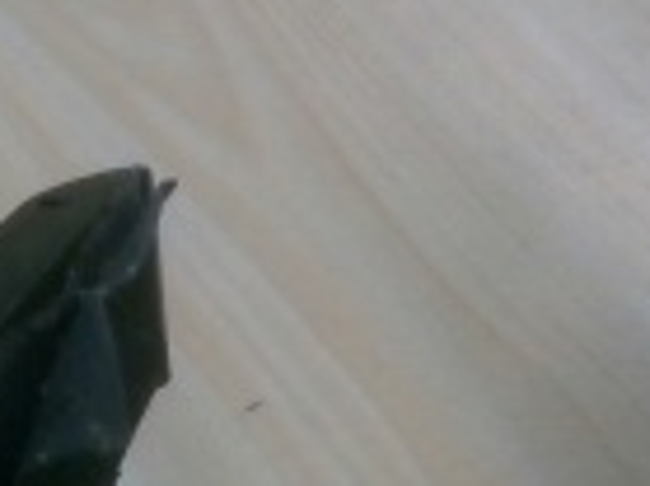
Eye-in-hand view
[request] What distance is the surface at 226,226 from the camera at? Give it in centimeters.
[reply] ~16.9 centimeters
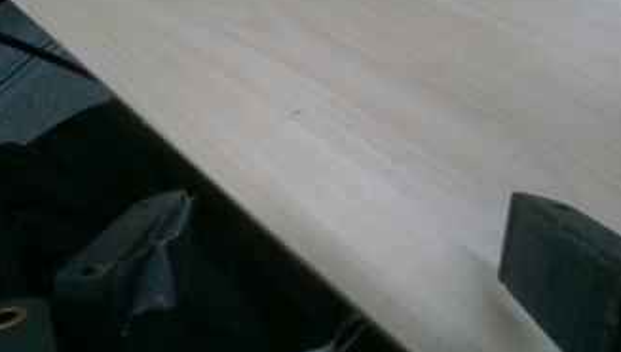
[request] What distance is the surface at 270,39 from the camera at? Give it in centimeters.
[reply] ~17.1 centimeters
